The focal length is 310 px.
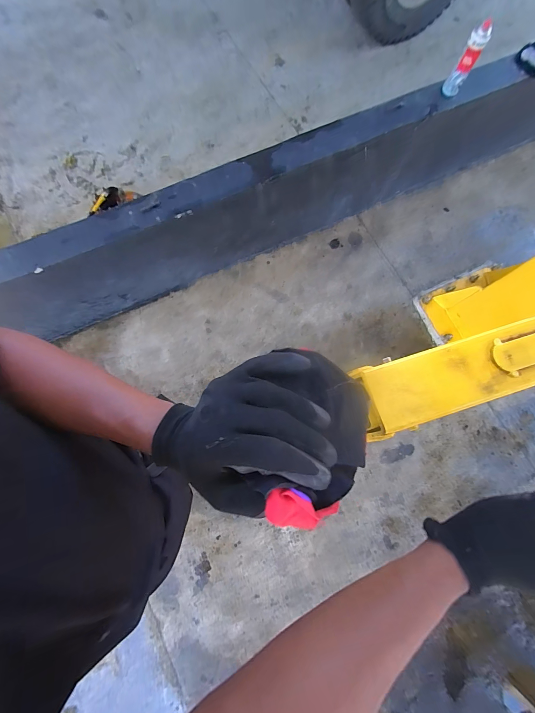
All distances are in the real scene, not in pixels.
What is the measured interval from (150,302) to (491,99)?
6.196 ft

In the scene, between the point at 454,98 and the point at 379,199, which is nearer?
the point at 454,98

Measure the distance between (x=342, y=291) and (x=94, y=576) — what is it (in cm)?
148.4

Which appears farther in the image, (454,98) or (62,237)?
(454,98)

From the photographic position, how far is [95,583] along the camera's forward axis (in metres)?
0.314

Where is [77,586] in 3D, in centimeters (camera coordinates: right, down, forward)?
(-17.7, 21.3, 28.7)

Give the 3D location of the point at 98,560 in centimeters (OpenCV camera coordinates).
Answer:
(-18.0, 21.7, 32.8)

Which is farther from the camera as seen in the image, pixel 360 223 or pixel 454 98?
pixel 360 223

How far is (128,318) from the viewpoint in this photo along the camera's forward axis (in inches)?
59.45

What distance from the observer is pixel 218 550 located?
4.310 feet

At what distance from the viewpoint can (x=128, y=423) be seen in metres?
0.311

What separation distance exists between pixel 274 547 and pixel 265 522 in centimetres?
10.0

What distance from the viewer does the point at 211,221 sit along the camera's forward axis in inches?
47.99

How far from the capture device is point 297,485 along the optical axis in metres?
0.216

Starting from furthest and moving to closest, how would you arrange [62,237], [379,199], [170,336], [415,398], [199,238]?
1. [379,199]
2. [170,336]
3. [199,238]
4. [62,237]
5. [415,398]

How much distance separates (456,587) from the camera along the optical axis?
0.263 m

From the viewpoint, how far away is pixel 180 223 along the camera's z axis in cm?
115.1

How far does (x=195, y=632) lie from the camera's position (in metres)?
1.233

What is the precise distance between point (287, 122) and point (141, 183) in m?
0.977

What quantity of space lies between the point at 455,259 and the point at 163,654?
2.301m

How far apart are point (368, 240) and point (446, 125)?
1.955ft

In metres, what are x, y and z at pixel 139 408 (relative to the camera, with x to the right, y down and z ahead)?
(-0.136, 0.055, 0.325)

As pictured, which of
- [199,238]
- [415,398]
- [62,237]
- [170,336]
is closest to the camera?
[415,398]
